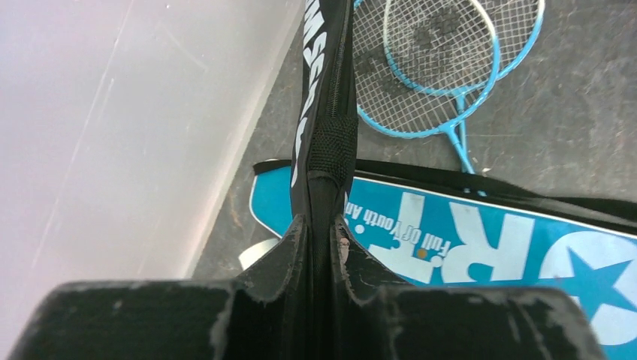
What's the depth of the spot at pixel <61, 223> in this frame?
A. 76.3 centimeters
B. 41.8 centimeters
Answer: B. 41.8 centimeters
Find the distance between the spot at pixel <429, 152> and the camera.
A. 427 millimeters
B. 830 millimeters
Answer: A. 427 millimeters
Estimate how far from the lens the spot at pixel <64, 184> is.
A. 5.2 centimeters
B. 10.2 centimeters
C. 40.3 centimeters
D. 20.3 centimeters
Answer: C. 40.3 centimeters
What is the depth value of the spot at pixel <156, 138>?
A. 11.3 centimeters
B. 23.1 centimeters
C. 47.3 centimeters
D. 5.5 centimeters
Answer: C. 47.3 centimeters
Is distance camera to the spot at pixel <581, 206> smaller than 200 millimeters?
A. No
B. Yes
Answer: A. No
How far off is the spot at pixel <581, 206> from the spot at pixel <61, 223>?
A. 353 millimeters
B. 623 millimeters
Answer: B. 623 millimeters
